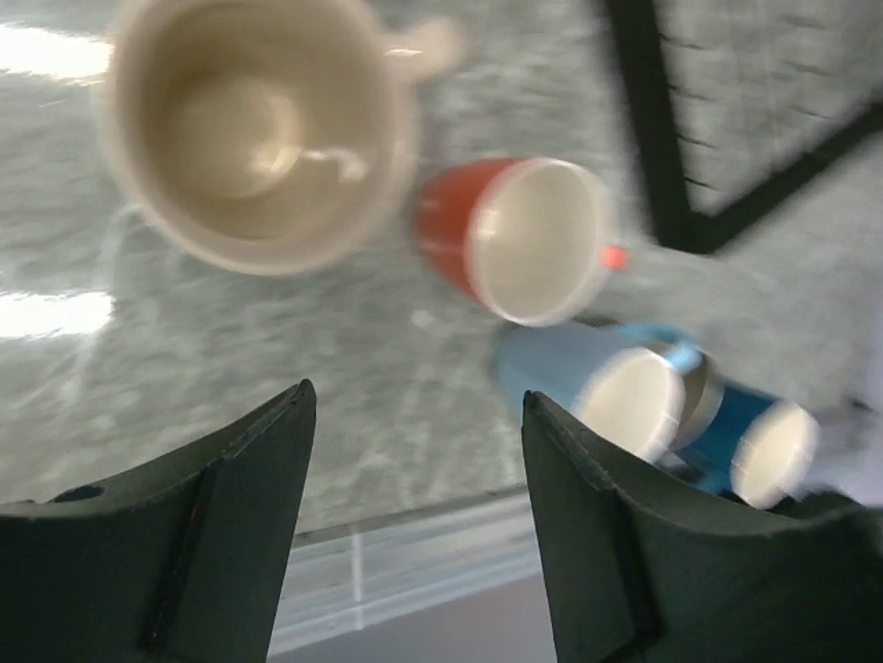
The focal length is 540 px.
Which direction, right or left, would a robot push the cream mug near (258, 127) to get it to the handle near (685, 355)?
right

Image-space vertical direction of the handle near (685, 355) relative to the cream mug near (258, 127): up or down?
down

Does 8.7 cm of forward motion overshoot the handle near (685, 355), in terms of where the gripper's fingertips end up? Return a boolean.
false

